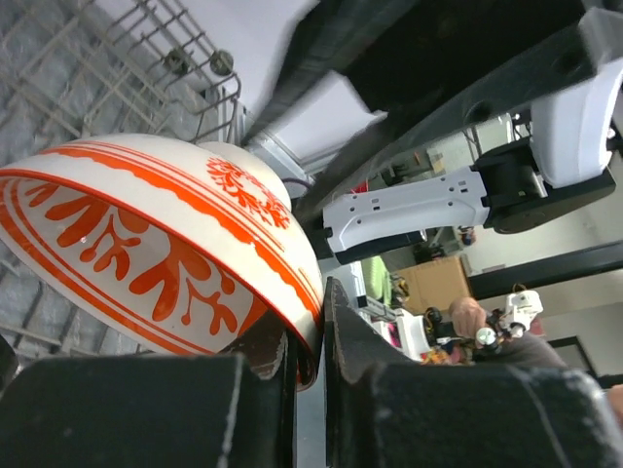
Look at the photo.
(1) How much more depth does the point at [590, 249] have than the point at [5, 112] (centimetres)? Tell me briefly.
Solution: Estimated 304.4 cm.
(2) How much more depth does the point at [608, 346] have than the point at [209, 196] (centimetres)? Tell me briefly.
Solution: Estimated 352.8 cm.
(3) How much more depth does the point at [464, 168] have than the point at [544, 126] (centimetres)? Tell me briefly.
Solution: Estimated 11.3 cm.
